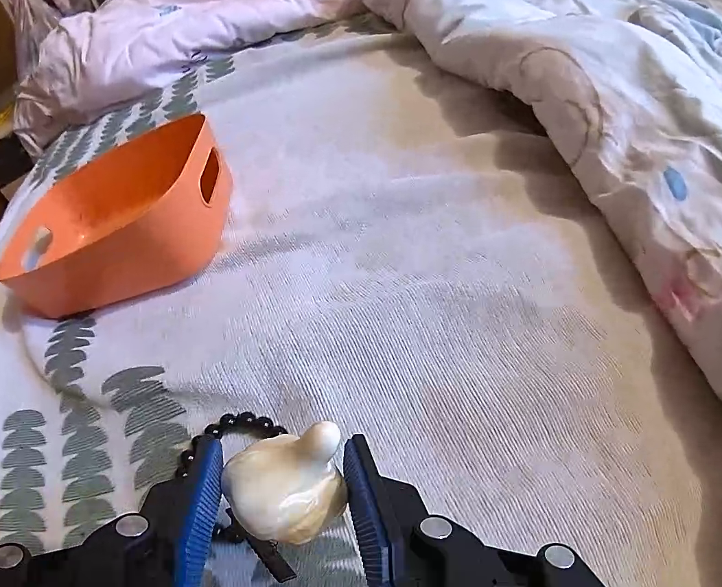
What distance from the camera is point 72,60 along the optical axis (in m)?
0.53

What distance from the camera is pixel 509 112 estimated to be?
1.164 feet

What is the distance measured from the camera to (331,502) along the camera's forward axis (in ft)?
0.32

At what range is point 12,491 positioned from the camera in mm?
192

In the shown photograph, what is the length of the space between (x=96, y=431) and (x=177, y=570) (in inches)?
8.13

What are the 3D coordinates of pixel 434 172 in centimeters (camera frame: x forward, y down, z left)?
(29.8, -8.7, -5.5)

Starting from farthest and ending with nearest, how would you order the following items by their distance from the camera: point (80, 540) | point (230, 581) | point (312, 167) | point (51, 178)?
point (51, 178)
point (312, 167)
point (80, 540)
point (230, 581)

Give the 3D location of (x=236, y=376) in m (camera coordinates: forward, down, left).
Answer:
(0.207, 0.042, 0.063)

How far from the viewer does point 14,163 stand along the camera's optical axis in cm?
102.5

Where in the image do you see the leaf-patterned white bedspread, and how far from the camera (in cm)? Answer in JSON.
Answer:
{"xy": [427, 327], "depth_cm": 21.7}

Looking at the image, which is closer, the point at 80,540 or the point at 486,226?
the point at 80,540

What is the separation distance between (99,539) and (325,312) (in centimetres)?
17.7

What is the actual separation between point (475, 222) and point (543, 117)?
0.360ft

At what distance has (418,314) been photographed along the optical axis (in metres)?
0.22

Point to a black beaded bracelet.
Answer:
[221, 443]

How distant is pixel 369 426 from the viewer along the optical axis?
192 mm

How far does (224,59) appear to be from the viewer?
1.897ft

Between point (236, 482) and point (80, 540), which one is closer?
point (236, 482)

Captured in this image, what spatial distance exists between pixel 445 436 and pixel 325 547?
73mm
